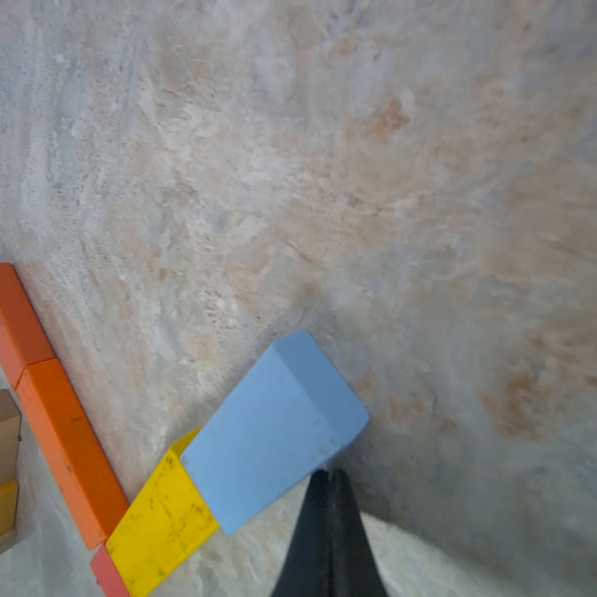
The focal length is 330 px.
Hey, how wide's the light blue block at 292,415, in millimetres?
28 millimetres or so.

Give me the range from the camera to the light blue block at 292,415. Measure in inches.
I'd estimate 3.3 inches.

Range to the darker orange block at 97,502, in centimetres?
15.8 centimetres or so.

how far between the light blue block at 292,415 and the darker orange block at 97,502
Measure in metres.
My estimate is 0.141 metres.

